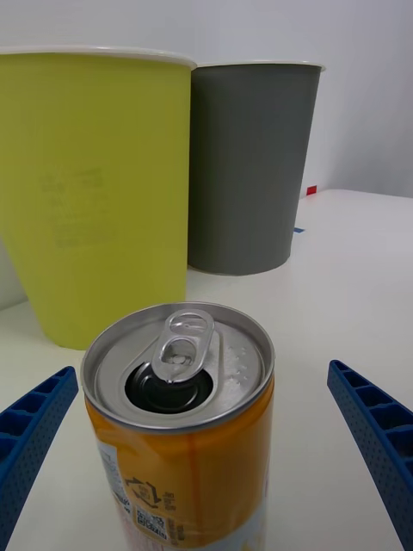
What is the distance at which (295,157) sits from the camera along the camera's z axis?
1.271ft

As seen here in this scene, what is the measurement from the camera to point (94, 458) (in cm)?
21.2

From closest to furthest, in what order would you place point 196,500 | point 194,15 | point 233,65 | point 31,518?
point 196,500, point 31,518, point 233,65, point 194,15

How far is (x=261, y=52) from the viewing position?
53.9cm

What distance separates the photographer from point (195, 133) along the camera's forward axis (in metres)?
0.358

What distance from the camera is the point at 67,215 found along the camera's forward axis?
0.810ft

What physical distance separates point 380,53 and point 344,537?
952 millimetres

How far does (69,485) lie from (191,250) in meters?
0.304

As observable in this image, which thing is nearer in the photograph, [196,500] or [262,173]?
[196,500]

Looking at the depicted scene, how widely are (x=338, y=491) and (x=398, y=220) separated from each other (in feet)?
1.754

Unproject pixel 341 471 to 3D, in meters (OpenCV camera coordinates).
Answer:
(0.079, 0.113, 0.195)

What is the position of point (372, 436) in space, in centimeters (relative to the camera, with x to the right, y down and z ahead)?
(4.8, 4.6, 9.7)

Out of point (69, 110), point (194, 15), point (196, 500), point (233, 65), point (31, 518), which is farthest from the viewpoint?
point (194, 15)

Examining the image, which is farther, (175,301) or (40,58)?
(175,301)

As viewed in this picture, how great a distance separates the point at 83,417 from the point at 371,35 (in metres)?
0.910

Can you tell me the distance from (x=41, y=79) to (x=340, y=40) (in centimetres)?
68.6

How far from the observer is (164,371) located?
0.090 meters

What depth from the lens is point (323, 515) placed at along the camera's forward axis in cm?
17.4

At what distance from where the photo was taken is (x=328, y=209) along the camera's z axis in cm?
68.0

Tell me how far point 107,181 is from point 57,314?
0.131 m

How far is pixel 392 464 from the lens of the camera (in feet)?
0.283

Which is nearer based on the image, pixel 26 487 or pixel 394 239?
pixel 26 487

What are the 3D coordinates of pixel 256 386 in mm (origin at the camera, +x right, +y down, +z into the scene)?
(12, 26, 81)
